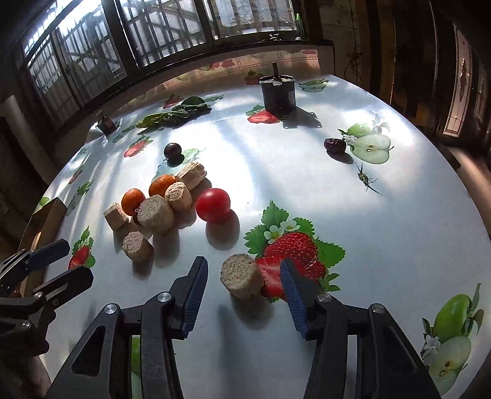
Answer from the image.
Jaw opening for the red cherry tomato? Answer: approx. 2.9 cm
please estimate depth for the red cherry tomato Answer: approx. 15.3 cm
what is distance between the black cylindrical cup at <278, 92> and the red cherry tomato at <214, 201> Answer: approx. 22.3 cm
